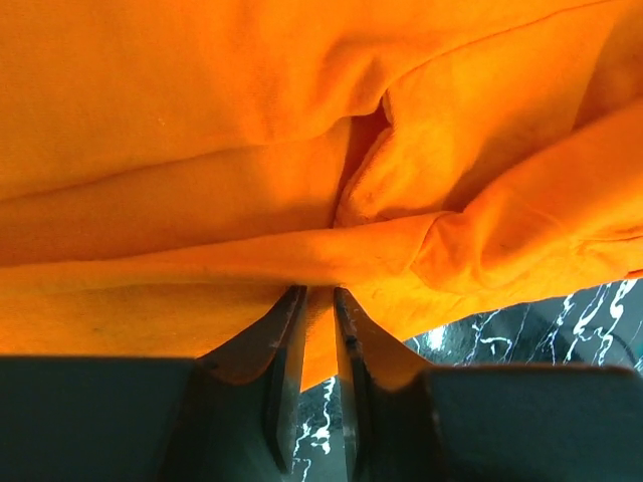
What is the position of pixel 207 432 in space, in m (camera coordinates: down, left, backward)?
(0.022, 0.013, -0.045)

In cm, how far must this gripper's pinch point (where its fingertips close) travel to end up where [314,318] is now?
0.9

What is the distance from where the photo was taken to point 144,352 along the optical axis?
130 mm

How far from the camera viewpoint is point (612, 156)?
149mm

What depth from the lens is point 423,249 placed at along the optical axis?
150 mm

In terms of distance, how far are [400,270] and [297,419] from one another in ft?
0.32

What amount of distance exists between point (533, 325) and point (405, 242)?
170 mm

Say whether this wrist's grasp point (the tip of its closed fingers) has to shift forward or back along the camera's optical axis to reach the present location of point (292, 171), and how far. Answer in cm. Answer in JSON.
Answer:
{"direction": "back", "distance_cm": 2.7}

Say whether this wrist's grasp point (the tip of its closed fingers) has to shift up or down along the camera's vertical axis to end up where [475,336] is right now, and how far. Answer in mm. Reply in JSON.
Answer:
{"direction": "down", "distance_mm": 36}

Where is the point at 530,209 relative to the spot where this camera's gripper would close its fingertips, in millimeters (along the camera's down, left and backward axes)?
(-33, -82, -1)

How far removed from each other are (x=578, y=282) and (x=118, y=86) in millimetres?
208

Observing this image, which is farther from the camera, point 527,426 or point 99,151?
point 99,151

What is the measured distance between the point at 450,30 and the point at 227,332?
0.12 meters

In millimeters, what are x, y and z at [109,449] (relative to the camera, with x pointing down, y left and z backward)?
(15, 16, -29)

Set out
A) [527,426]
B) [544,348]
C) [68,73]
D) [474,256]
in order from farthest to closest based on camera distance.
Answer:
[544,348] > [474,256] > [68,73] > [527,426]

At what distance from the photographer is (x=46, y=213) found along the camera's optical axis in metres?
0.10

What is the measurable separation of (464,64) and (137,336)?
139 millimetres

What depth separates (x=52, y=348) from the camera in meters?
0.12

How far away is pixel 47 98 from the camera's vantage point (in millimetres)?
87

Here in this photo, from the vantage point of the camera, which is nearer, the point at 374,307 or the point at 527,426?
the point at 527,426

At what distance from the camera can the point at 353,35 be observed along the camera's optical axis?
0.358 ft

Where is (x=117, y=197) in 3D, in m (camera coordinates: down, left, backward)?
(-0.013, 0.055, -0.105)

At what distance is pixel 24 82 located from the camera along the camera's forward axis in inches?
3.32

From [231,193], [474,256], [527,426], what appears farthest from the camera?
[474,256]

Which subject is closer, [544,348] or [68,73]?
[68,73]

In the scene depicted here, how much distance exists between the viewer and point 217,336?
137mm

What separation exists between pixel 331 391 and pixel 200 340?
85 mm
